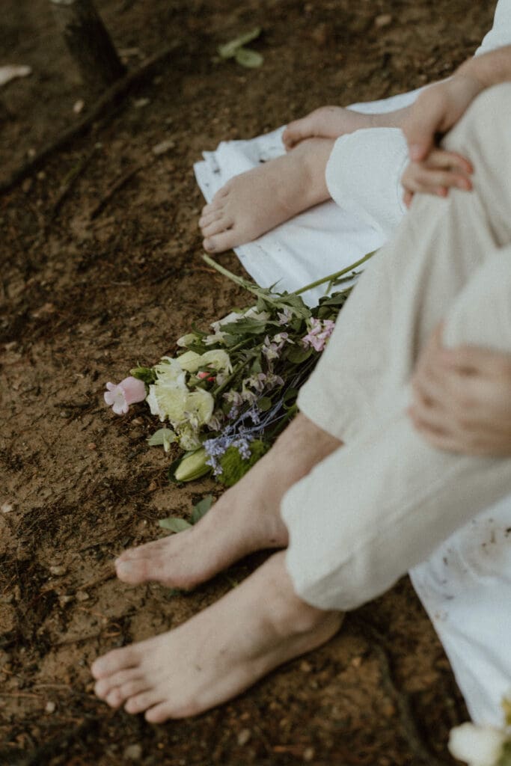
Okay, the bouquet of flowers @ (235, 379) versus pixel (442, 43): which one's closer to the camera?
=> bouquet of flowers @ (235, 379)
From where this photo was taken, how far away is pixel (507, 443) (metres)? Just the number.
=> 0.868
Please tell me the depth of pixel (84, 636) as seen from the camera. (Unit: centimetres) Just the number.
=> 110.8
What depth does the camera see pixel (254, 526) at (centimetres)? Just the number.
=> 106.8
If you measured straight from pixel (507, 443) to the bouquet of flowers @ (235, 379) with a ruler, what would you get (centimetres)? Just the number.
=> 39.8
